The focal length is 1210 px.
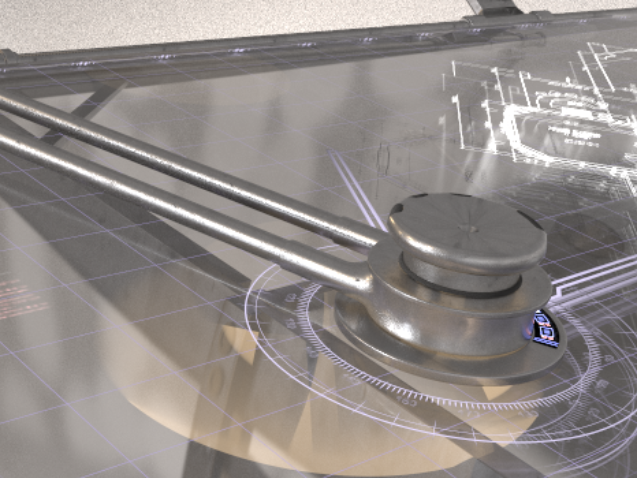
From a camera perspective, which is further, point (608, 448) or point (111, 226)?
point (111, 226)

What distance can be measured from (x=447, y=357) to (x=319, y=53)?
65 cm

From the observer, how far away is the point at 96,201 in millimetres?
831

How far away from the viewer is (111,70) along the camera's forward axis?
1115mm

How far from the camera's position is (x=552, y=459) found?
61 cm

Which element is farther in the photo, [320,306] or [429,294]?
[320,306]

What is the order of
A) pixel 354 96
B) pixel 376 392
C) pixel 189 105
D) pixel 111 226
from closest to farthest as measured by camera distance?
pixel 376 392, pixel 111 226, pixel 189 105, pixel 354 96

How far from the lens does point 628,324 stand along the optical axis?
76cm

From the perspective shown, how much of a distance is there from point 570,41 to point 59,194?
84 centimetres

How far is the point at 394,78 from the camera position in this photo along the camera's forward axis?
48.1 inches

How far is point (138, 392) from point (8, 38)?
6.02 metres

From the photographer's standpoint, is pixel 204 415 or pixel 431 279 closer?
pixel 204 415

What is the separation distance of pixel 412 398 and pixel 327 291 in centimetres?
13

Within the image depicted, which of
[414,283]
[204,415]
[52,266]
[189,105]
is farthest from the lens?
[189,105]

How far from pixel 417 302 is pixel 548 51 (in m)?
0.82

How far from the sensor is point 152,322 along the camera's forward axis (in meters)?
0.68

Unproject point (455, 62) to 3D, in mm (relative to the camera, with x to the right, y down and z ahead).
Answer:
(149, -192, 1316)

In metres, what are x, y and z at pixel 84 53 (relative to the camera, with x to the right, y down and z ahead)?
(-0.22, -0.17, 1.15)

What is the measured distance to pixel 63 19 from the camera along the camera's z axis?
19.3ft

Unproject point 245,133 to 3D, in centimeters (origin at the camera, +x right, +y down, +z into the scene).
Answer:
(-6, -9, 100)

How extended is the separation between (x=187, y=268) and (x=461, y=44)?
0.73 m

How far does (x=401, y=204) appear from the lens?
73cm

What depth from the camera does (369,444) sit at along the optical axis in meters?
0.60
